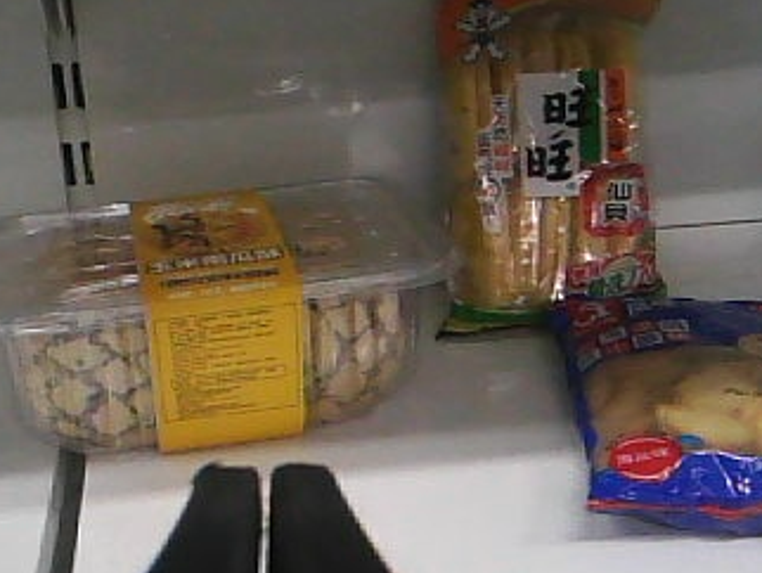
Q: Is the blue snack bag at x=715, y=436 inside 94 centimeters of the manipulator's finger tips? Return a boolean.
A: true
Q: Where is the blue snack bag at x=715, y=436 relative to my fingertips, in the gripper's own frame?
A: right by 18.6 centimeters, then down by 16.9 centimeters, then forward by 32.1 centimeters
